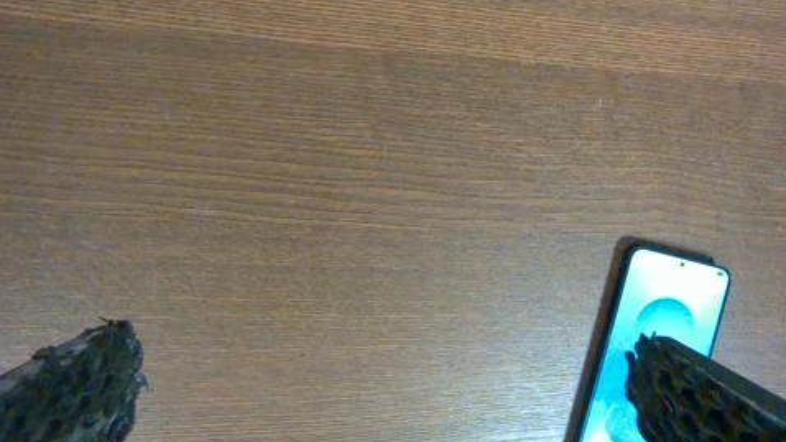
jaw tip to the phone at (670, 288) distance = 12in
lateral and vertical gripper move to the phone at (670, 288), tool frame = 7in to the right and 6in down
